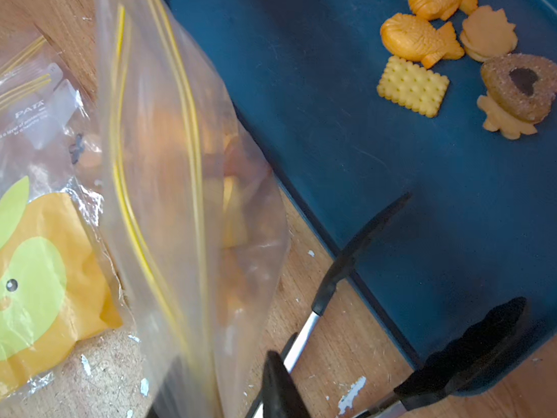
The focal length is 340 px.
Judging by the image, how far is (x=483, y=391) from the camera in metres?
0.255

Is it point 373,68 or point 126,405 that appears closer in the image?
point 126,405

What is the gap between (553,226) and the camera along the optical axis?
0.924ft

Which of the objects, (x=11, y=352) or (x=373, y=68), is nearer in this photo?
(x=11, y=352)

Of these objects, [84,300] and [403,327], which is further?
[403,327]

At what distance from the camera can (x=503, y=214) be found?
0.916 ft

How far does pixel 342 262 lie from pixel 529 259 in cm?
14.6

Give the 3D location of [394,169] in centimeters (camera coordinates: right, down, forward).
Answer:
(8.6, -3.0, 27.6)

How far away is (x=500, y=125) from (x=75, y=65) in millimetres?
343

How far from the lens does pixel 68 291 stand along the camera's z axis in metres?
0.207

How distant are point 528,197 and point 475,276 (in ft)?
0.230

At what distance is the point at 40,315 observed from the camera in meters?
0.206

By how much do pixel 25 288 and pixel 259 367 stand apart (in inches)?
6.56

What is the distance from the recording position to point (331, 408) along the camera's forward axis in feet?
0.836

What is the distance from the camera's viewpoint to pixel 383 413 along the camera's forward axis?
0.255 metres

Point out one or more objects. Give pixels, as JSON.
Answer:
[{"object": "cookies", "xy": [232, 197]}, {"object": "raised bag", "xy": [172, 175]}]

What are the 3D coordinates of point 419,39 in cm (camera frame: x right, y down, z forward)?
(10.6, -12.2, 27.1)

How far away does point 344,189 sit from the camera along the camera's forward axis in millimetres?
271
